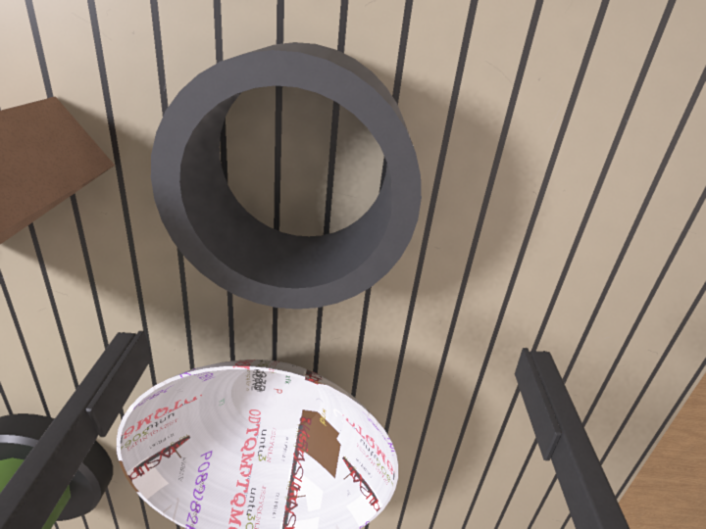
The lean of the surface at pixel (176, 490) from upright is 37°.
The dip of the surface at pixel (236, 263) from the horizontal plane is 90°.
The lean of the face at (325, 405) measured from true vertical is 47°.
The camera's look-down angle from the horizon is 60°.
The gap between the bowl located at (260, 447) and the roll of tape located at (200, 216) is 30mm.
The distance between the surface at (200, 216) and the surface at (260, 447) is 173mm.
